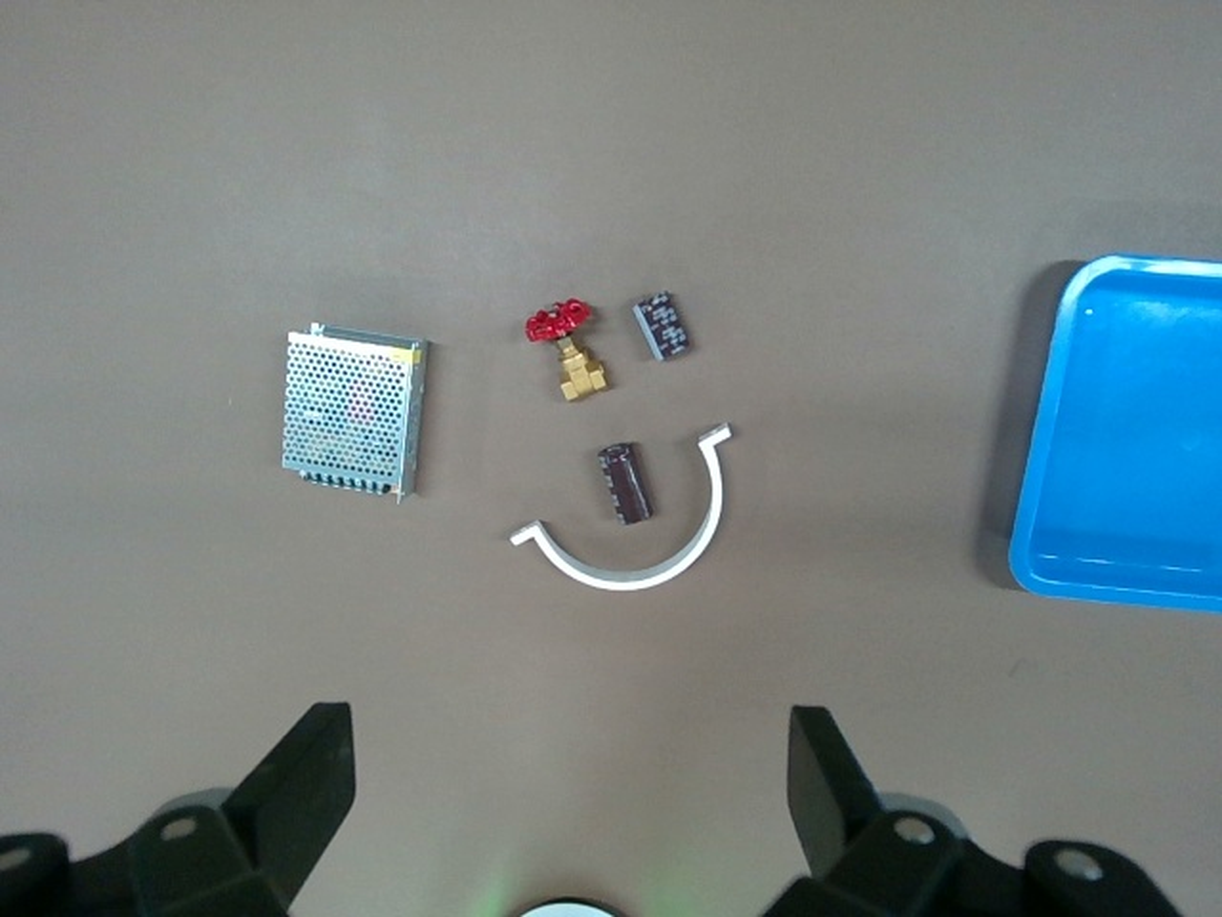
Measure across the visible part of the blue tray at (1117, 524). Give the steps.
True span: about 26.5 cm
Edge pixels: (1116, 256), (1116, 600)
Apparent span = 600 - 256 = 344 px
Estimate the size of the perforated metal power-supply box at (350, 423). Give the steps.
True span: about 12.5 cm
Edge pixels: (344, 486), (359, 330)
Apparent span = sqrt((359 - 344)^2 + (486 - 330)^2) = 157 px
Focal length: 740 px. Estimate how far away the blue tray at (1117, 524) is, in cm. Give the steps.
Distance = focal length * true span / apparent span = 740 * 26.5 / 344 = 57.0 cm
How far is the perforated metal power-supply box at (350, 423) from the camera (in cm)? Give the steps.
Distance = focal length * true span / apparent span = 740 * 12.5 / 157 = 58.9 cm
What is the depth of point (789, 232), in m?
0.570
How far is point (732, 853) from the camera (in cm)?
68.5
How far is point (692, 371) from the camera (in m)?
0.596
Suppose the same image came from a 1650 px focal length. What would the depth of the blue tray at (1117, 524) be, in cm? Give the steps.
Distance = focal length * true span / apparent span = 1650 * 26.5 / 344 = 127.1 cm
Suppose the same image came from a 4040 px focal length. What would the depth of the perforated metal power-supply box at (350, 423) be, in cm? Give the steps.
Distance = focal length * true span / apparent span = 4040 * 12.5 / 157 = 321.7 cm
